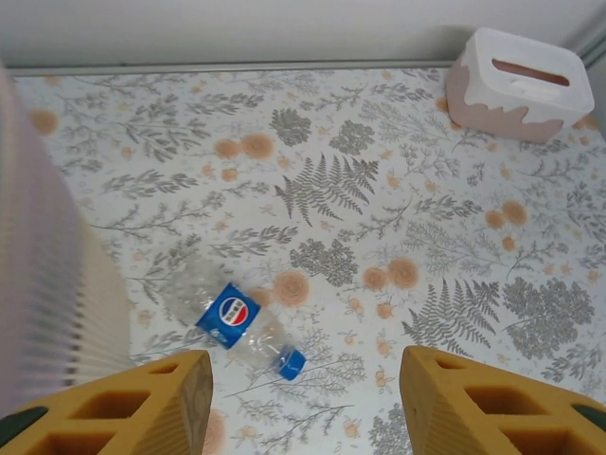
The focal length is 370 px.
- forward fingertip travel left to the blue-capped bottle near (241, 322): 21.2 cm
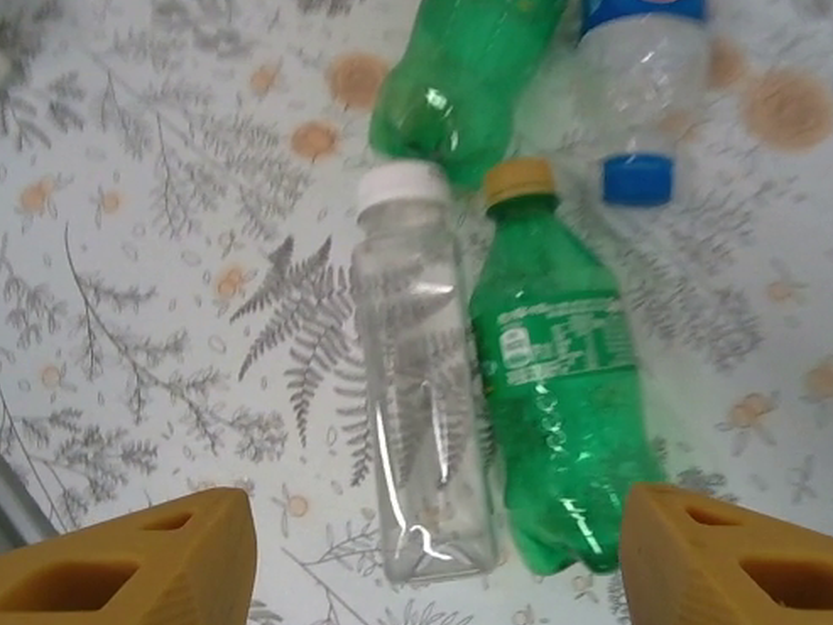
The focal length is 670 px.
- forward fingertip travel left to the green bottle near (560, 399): 12.4 cm
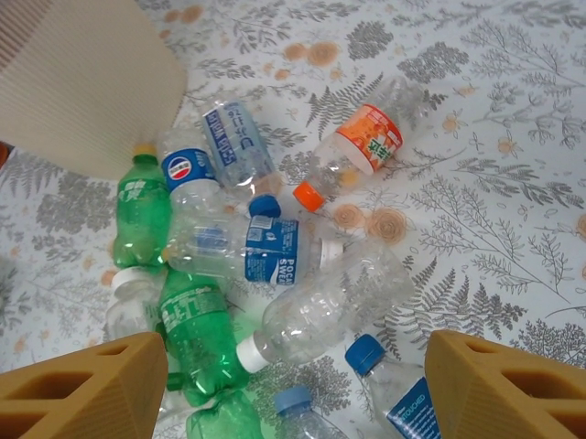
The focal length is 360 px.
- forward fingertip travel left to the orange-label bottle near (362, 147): 26.3 cm
